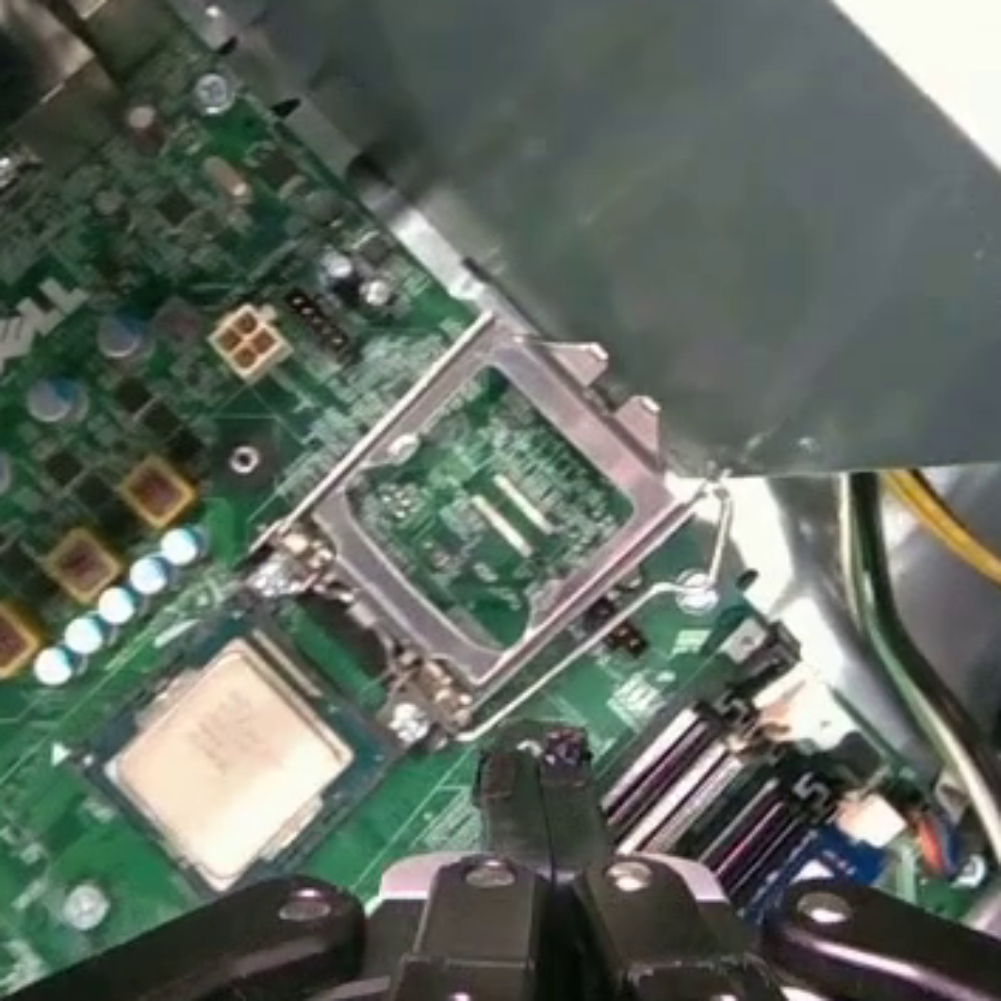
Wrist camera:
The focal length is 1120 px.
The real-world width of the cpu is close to 34 millimetres.
